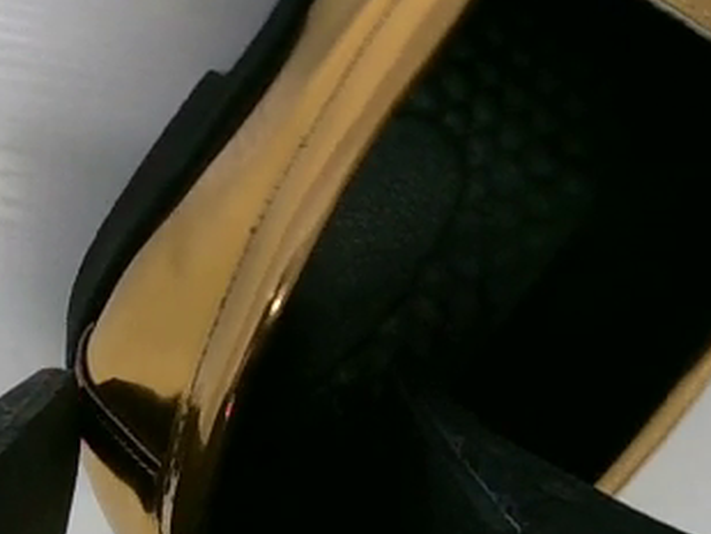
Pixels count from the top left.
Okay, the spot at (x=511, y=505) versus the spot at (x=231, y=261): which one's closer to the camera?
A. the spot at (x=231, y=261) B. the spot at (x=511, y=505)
B
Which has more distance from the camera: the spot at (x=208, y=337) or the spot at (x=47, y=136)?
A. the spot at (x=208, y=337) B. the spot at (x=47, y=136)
B
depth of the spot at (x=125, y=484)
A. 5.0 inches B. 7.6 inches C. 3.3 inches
A
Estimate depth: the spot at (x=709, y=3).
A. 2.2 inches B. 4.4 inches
B
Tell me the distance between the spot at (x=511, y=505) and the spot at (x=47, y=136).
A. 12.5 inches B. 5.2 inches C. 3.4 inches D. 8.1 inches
B
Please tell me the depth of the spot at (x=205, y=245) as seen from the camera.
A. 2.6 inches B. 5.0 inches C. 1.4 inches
B
